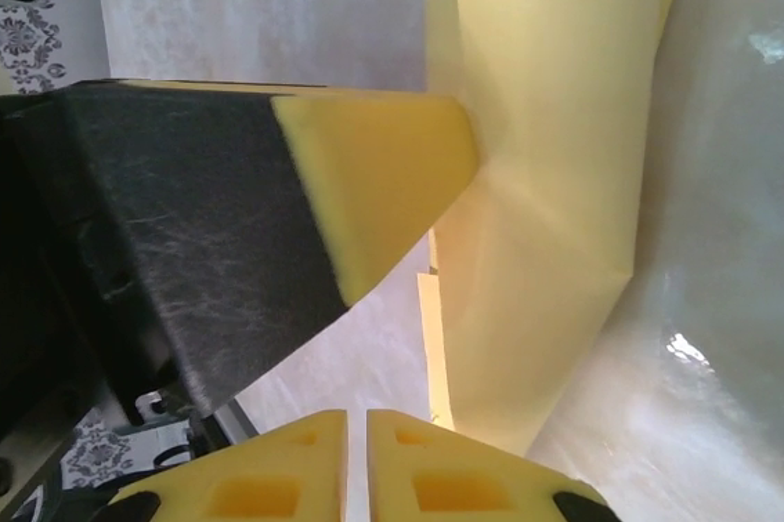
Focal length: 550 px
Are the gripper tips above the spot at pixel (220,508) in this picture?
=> Yes.
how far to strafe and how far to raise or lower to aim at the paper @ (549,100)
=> Adjust 31 mm right and 53 mm up.
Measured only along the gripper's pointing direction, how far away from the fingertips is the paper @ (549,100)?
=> About 21 mm, forward only.
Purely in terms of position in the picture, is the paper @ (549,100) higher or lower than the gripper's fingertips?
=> In the picture, the paper @ (549,100) appears higher than the gripper's fingertips.
